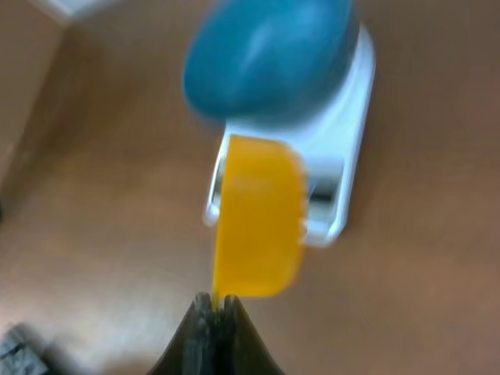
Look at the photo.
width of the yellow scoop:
0.03 m
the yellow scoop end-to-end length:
0.05 m
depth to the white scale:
0.32 m
